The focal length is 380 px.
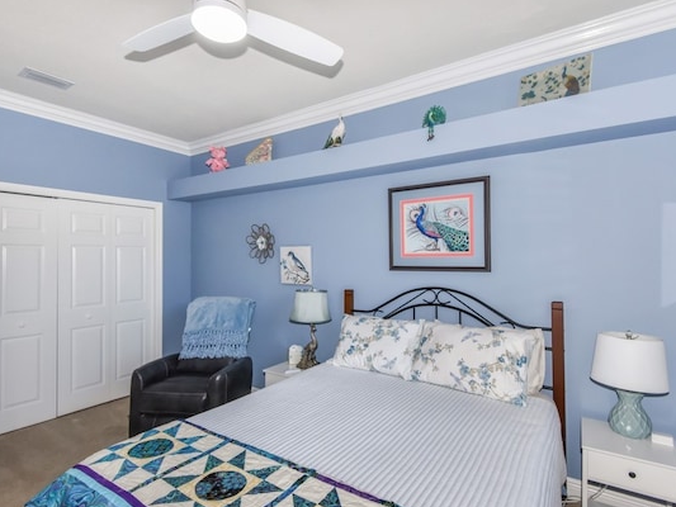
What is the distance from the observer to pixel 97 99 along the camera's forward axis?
3.13 metres

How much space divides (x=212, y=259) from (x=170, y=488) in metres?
3.17

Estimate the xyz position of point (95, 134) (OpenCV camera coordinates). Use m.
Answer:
(-2.28, -1.12, 3.60)

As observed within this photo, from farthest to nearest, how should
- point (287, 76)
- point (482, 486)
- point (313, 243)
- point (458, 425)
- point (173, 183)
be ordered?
1. point (173, 183)
2. point (313, 243)
3. point (287, 76)
4. point (458, 425)
5. point (482, 486)

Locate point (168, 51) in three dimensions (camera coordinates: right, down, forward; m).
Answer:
(-1.08, -1.29, 2.44)

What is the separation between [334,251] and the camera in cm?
335

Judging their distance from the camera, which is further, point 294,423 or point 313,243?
point 313,243

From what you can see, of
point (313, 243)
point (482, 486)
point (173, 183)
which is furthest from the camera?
point (173, 183)

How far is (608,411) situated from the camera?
2.21 m

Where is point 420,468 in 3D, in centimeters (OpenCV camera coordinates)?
(31, 80, 142)

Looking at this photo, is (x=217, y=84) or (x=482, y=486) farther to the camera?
(x=217, y=84)

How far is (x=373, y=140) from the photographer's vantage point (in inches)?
110

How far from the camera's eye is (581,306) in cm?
229

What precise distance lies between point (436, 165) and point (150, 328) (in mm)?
3340

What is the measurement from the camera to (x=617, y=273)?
219cm

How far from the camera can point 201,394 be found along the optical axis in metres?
2.70

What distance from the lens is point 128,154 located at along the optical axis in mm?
3856

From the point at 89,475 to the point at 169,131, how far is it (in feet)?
11.1

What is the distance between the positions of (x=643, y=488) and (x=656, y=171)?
161 cm

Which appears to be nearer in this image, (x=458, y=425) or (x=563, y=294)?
(x=458, y=425)

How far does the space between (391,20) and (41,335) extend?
12.1ft

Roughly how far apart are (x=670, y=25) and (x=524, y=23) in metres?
0.74

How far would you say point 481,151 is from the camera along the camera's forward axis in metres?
2.44
